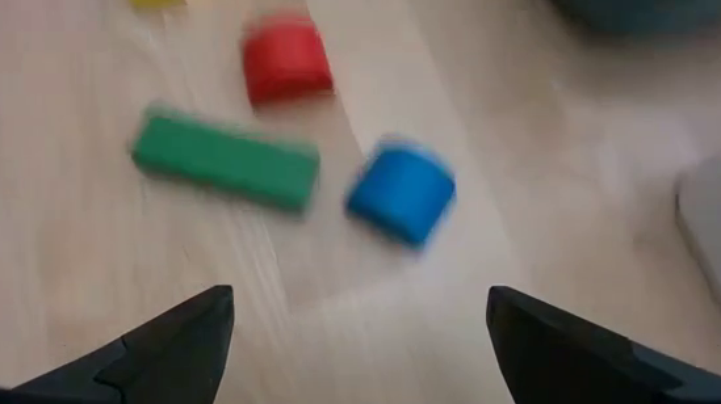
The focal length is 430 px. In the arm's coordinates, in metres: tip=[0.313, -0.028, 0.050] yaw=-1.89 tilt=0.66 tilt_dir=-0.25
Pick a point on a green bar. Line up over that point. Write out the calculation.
Green bar: pixel (226, 160)
Where the gripper would land: (354, 318)
Error right in the image ≈ -0.049 m
Error up in the image ≈ 0.060 m
Image right, in the arm's axes = (cos(yaw), sin(yaw)) = (cos(-1.89), sin(-1.89)) = (-0.314, -0.949)
Image up, in the arm's axes = (-sin(yaw), cos(yaw)) = (0.949, -0.314)
Move = error right × image right + error up × image up = -0.049 × (-0.314, -0.949) + 0.060 × (0.949, -0.314) = (0.072, 0.028) m
Goal = tip + move = (0.313, -0.028) + (0.072, 0.028) = (0.385, 0.000) m
Length of the move = √(0.072² + 0.028²) = 0.077 m
Lined up already (within 0.02 m)? 0.077 ≥ 0.02, so no
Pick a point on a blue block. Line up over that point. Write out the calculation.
Blue block: pixel (401, 193)
Where the gripper would land: (354, 318)
Error right in the image ≈ 0.018 m
Error up in the image ≈ 0.044 m
Image right, in the arm's axes = (cos(yaw), sin(yaw)) = (cos(-1.89), sin(-1.89)) = (-0.314, -0.949)
Image up, in the arm's axes = (-sin(yaw), cos(yaw)) = (0.949, -0.314)
Move = error right × image right + error up × image up = 0.018 × (-0.314, -0.949) + 0.044 × (0.949, -0.314) = (0.036, -0.031) m
Goal = tip + move = (0.313, -0.028) + (0.036, -0.031) = (0.349, -0.059) m
Length of the move = √(0.036² + (-0.031)²) = 0.048 m
Lined up already (within 0.02 m)? 0.048 ≥ 0.02, so no
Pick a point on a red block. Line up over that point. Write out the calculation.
Red block: pixel (286, 62)
Where the gripper would land: (354, 318)
Error right in the image ≈ -0.025 m
Error up in the image ≈ 0.100 m
Image right, in the arm's axes = (cos(yaw), sin(yaw)) = (cos(-1.89), sin(-1.89)) = (-0.314, -0.949)
Image up, in the arm's axes = (-sin(yaw), cos(yaw)) = (0.949, -0.314)
Move = error right × image right + error up × image up = -0.025 × (-0.314, -0.949) + 0.100 × (0.949, -0.314) = (0.103, -0.008) m
Goal = tip + move = (0.313, -0.028) + (0.103, -0.008) = (0.416, -0.036) m
Length of the move = √(0.103² + (-0.008)²) = 0.103 m
Lined up already (within 0.02 m)? 0.103 ≥ 0.02, so no
